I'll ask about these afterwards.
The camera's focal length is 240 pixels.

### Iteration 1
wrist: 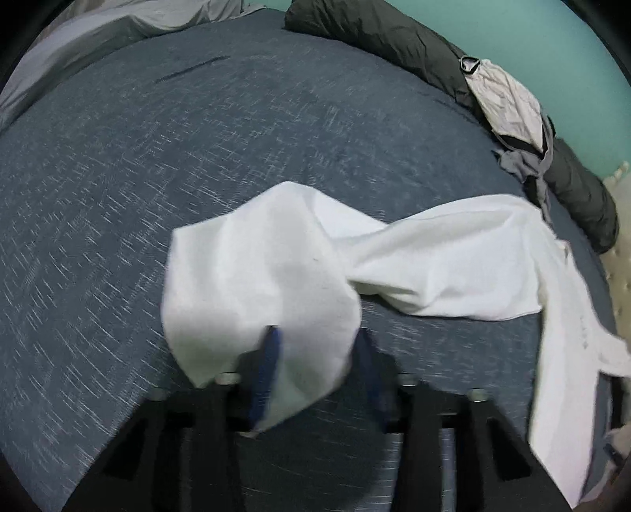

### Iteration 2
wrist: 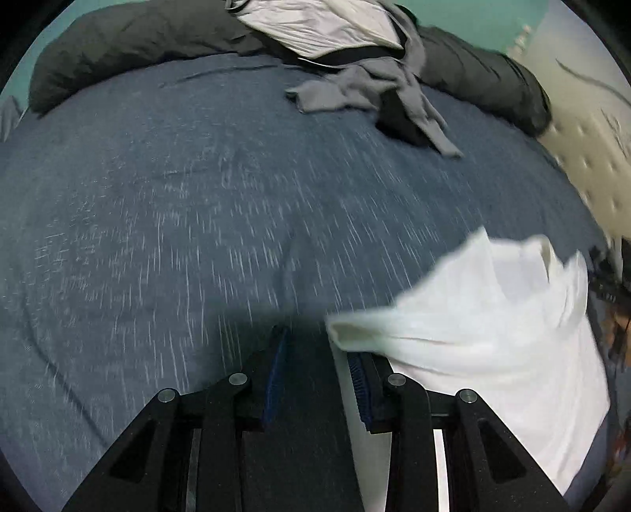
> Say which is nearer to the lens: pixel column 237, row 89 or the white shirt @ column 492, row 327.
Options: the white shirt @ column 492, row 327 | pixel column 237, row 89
the white shirt @ column 492, row 327
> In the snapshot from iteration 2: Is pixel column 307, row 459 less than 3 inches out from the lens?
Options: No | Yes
No
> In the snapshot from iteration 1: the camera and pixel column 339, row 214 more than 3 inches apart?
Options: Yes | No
Yes
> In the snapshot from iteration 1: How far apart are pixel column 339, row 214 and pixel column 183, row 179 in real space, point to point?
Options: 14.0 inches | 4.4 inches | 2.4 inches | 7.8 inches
4.4 inches
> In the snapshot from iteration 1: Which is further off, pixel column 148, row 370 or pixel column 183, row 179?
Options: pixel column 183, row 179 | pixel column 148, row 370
pixel column 183, row 179
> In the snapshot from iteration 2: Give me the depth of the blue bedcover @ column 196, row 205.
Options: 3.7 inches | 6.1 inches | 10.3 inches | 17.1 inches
6.1 inches
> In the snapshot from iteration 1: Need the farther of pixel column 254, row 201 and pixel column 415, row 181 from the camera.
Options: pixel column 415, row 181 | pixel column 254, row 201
pixel column 415, row 181
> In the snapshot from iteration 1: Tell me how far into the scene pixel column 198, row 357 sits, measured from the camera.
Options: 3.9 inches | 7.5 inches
3.9 inches
